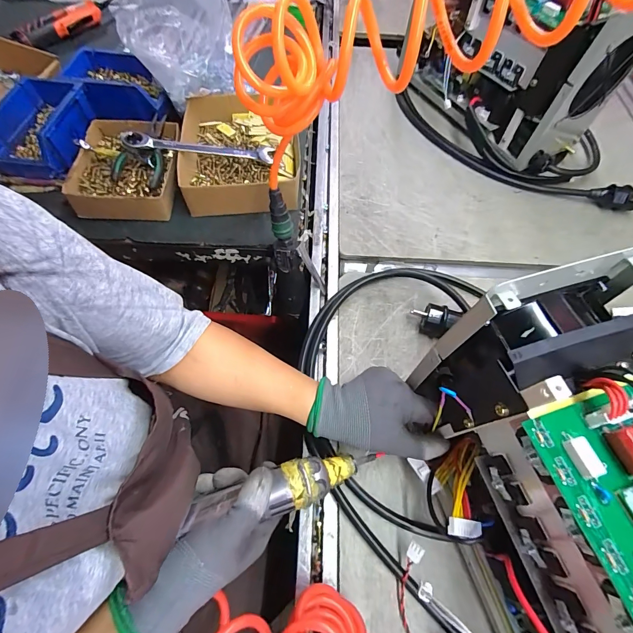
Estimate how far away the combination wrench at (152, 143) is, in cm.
51.9
